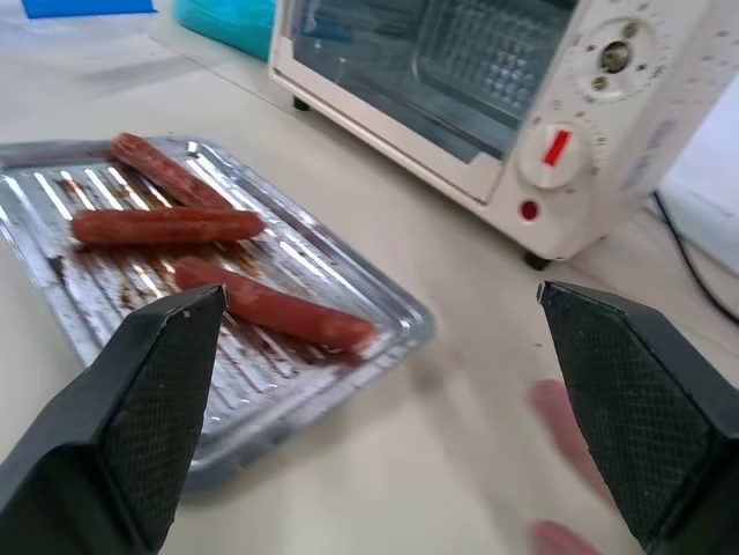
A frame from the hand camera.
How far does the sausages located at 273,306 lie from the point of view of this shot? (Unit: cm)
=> 19.8 cm
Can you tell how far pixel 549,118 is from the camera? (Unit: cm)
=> 27.9 cm
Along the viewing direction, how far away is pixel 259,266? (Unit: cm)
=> 23.9 cm
